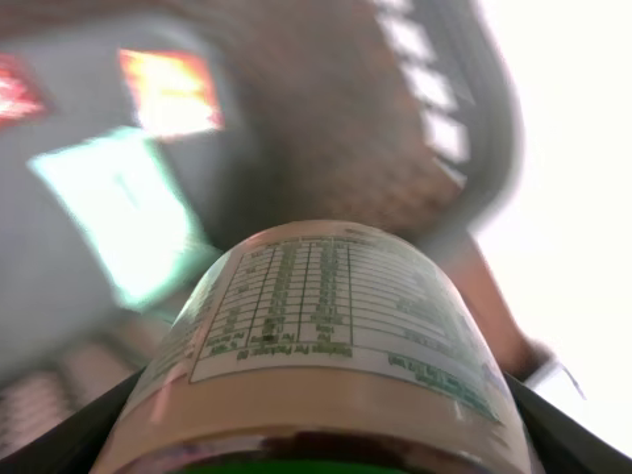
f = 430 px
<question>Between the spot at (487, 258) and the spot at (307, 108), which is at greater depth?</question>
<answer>the spot at (487, 258)</answer>
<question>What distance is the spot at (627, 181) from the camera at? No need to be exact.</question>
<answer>48 cm</answer>
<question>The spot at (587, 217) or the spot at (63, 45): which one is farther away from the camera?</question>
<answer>the spot at (587, 217)</answer>
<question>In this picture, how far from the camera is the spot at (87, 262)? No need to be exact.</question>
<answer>34 cm</answer>
